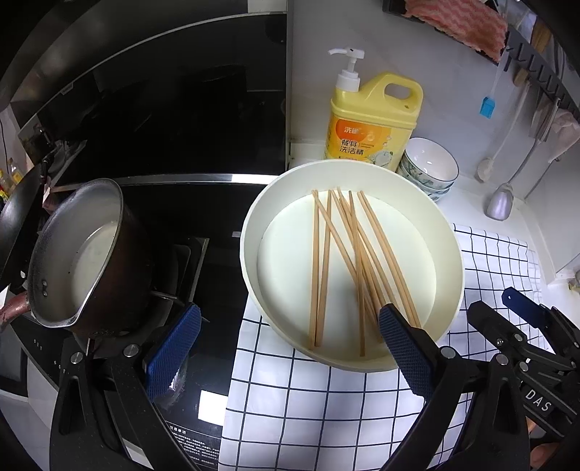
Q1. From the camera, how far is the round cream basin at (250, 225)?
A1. About 26.1 centimetres

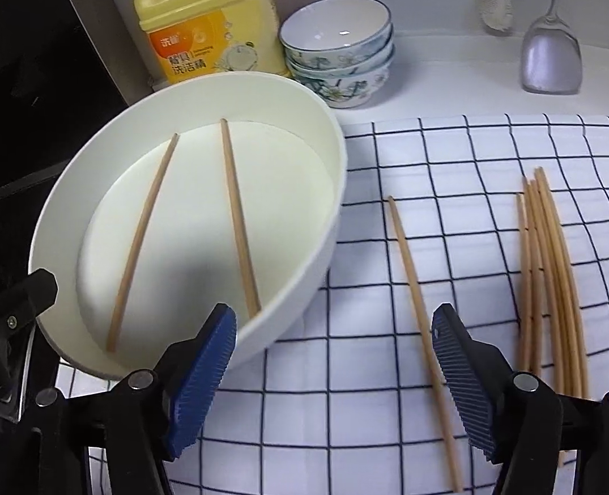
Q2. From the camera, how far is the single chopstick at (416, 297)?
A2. About 24.6 centimetres

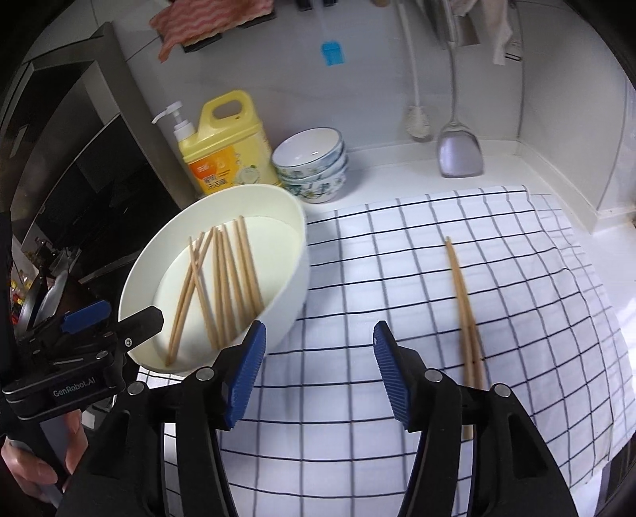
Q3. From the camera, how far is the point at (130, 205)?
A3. About 37.9 centimetres

